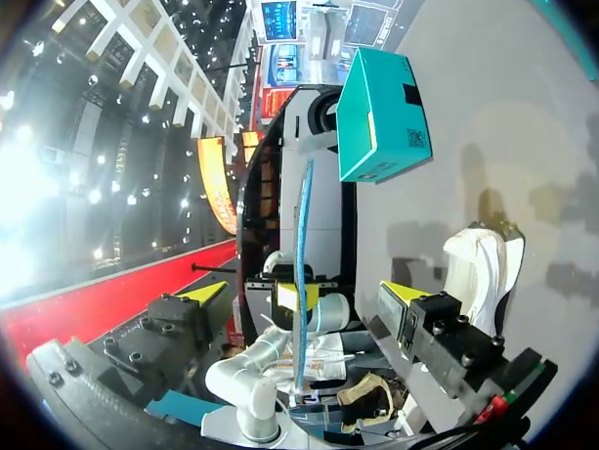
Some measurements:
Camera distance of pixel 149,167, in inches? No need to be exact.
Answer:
186 inches
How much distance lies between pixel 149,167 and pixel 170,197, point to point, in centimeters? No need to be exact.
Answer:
122 centimeters
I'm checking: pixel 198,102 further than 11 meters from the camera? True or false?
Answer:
false
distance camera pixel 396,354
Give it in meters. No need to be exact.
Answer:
0.50 meters
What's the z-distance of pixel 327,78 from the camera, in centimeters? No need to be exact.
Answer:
525 centimeters
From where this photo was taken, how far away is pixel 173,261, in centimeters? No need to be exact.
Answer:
560 centimeters
